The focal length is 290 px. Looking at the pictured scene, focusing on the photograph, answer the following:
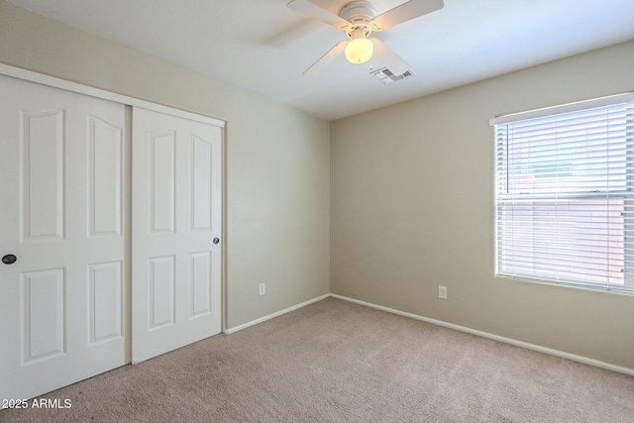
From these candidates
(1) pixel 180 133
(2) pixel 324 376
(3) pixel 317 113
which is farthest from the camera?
(3) pixel 317 113

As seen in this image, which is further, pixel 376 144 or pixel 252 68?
pixel 376 144

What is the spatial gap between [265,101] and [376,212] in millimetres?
1822

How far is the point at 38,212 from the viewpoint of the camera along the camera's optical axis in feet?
6.13

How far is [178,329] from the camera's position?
100 inches

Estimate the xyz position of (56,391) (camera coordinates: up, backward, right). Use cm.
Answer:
(-118, -192, -171)

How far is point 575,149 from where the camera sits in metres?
2.35

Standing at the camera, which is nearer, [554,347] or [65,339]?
[65,339]

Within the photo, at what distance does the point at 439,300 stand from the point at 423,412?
4.88 feet

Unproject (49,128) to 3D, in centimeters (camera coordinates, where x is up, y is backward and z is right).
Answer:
(54, -190, -174)

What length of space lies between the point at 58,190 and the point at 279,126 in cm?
210

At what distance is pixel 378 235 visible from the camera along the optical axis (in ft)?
11.7

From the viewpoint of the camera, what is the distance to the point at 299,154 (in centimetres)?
363

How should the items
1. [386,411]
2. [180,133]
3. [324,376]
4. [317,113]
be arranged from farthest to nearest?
[317,113] > [180,133] > [324,376] > [386,411]

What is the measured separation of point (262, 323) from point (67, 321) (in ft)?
5.39

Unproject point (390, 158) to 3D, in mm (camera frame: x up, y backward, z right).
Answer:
(631, -3441, 870)

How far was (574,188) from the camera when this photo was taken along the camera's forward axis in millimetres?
2363

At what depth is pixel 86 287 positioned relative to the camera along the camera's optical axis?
206 centimetres

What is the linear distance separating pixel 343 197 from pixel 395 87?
5.00 feet

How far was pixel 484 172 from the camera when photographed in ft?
9.09

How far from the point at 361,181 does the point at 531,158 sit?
1.77 m

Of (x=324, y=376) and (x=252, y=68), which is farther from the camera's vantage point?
(x=252, y=68)

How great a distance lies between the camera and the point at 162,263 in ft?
8.05
